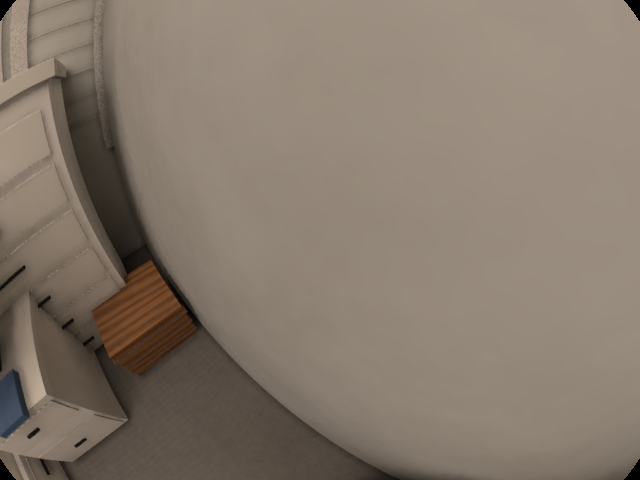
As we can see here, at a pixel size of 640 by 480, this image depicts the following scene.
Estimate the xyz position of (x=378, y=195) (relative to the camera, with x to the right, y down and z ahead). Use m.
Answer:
(0.032, -0.025, 0.125)

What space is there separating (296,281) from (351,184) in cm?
12.4

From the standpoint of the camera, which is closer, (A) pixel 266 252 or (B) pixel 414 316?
(B) pixel 414 316

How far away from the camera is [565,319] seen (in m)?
0.07

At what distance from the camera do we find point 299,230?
183 millimetres

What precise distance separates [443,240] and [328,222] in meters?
0.08

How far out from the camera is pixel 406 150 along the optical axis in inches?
4.04

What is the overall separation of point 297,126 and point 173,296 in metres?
1.07

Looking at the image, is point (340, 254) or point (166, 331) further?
point (166, 331)

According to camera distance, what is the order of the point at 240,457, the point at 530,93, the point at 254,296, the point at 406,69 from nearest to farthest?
the point at 530,93 → the point at 406,69 → the point at 254,296 → the point at 240,457

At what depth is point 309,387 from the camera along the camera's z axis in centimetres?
41.6

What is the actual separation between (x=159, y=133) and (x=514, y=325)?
48.6cm

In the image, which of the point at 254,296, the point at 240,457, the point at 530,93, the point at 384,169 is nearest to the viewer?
the point at 530,93

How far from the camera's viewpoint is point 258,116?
15.0 cm

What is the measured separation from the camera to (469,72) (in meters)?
0.07

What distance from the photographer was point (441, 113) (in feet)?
0.27

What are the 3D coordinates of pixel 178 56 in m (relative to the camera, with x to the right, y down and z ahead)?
(-0.161, -0.209, 0.172)

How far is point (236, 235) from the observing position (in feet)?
0.86

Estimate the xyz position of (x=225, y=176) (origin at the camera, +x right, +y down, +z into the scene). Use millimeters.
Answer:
(-95, -64, 216)

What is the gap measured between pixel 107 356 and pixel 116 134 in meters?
1.17

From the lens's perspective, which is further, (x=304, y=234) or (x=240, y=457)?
(x=240, y=457)

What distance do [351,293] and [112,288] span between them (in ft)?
3.97

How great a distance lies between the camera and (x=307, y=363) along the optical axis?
0.34m
